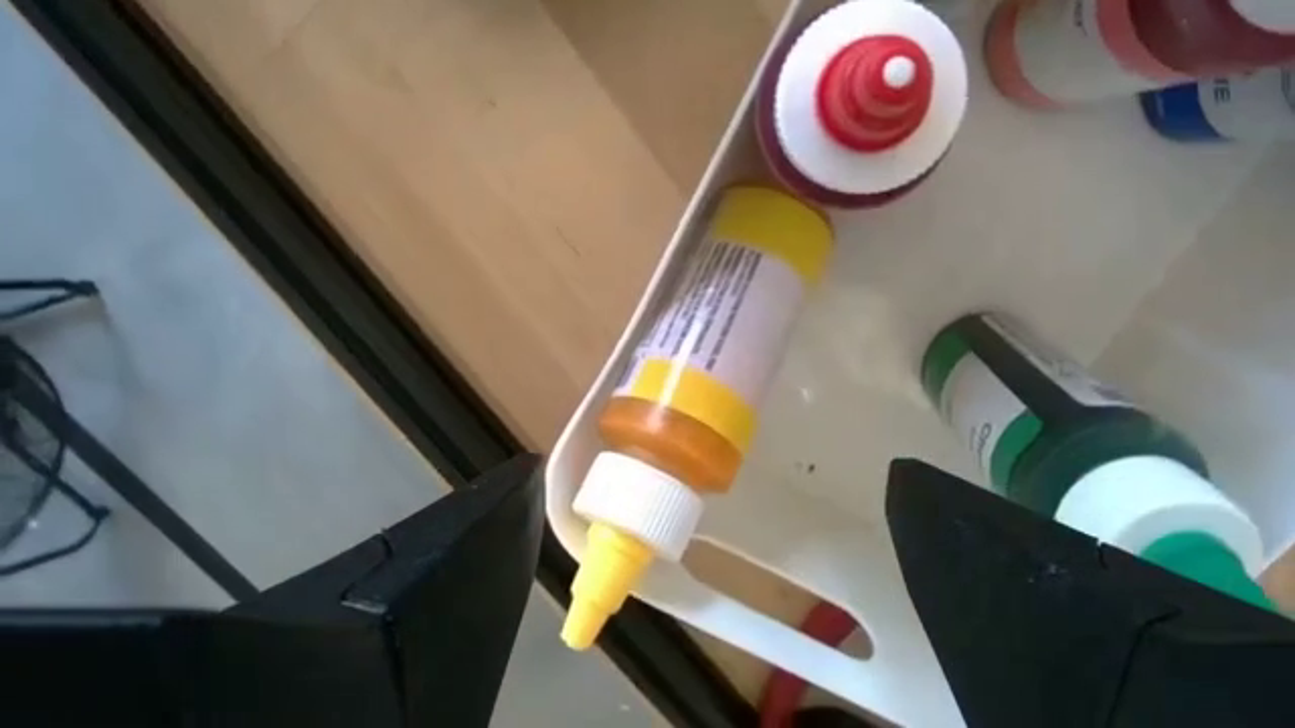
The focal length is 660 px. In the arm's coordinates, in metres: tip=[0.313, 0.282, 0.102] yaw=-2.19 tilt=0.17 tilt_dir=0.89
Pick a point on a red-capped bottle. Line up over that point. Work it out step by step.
Red-capped bottle: at (869, 98)
Going straight down, the gripper lands at: (728, 407)
Error right in the picture ≈ 0.019 m
Error up in the picture ≈ 0.059 m
Picture right, in the arm's axes = (cos(yaw), sin(yaw)) = (cos(-2.19), sin(-2.19)) = (-0.580, -0.814)
Picture up, in the arm's axes = (-sin(yaw), cos(yaw)) = (0.814, -0.580)
Move = error right × picture right + error up × picture up = 0.019 × (-0.580, -0.814) + 0.059 × (0.814, -0.580) = (0.037, -0.050) m
New position = tip + move = (0.313, 0.282) + (0.037, -0.050) = (0.350, 0.232) m
Distance to move = √(0.037² + (-0.050)²) = 0.062 m
Lined up to begin with (within 0.02 m)? 0.062 ≥ 0.02, so no
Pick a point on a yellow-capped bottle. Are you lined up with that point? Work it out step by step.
Yellow-capped bottle: at (703, 360)
Going straight down, the gripper lands at: (728, 407)
Error right in the picture ≈ -0.007 m
Error up in the picture ≈ 0.008 m
Picture right, in the arm's axes = (cos(yaw), sin(yaw)) = (cos(-2.19), sin(-2.19)) = (-0.580, -0.814)
Picture up, in the arm's axes = (-sin(yaw), cos(yaw)) = (0.814, -0.580)
Move = error right × picture right + error up × picture up = -0.007 × (-0.580, -0.814) + 0.008 × (0.814, -0.580) = (0.011, 0.001) m
New position = tip + move = (0.313, 0.282) + (0.011, 0.001) = (0.324, 0.283) m
Distance to move = √(0.011² + 0.001²) = 0.011 m
Lined up (within 0.02 m)? 0.011 < 0.02, so yes
